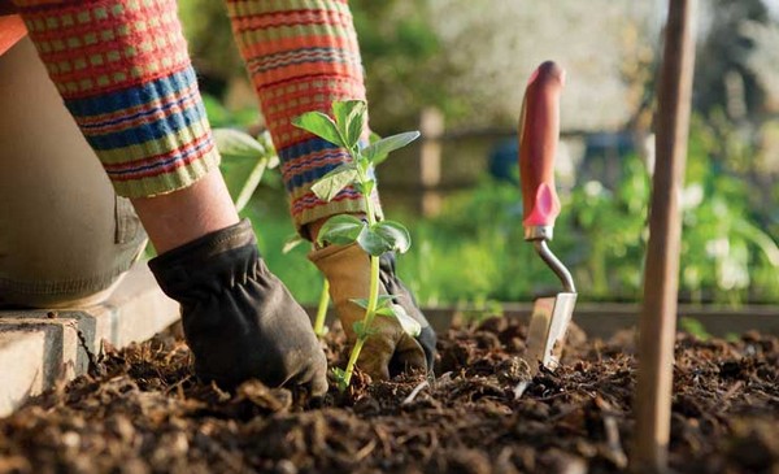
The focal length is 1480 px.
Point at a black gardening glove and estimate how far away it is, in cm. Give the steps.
Position in the image: (240, 313)
Edge pixels: (181, 247), (313, 394)
Size in the image = sqrt((313 - 181)^2 + (394 - 247)^2) = 198 px
Real size: about 15.6 cm
Depth = focal length * real size / size in the image = 1480 * 15.6 / 198 = 116.6 cm
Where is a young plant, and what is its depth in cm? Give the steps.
Position in the image: (352, 225)
Edge pixels: (347, 100), (347, 386)
Size in the image = 386 - 100 = 286 px
Real size: about 23.9 cm
Depth = focal length * real size / size in the image = 1480 * 23.9 / 286 = 123.7 cm
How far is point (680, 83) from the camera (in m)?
0.99
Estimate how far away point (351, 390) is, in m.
1.25
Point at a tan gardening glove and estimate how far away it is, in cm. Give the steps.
Position in the image: (387, 329)
Edge pixels: (330, 246), (416, 369)
Size in the image = sqrt((416 - 330)^2 + (369 - 246)^2) = 150 px
Real size: about 13.8 cm
Depth = focal length * real size / size in the image = 1480 * 13.8 / 150 = 136.2 cm
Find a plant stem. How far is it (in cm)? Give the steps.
Position in the image: (370, 296)
Edge pixels: (347, 385), (365, 177)
Size in the image = sqrt((365 - 347)^2 + (385 - 177)^2) = 209 px
Real size: about 17.6 cm
Depth = focal length * real size / size in the image = 1480 * 17.6 / 209 = 124.6 cm
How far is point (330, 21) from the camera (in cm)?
140.6
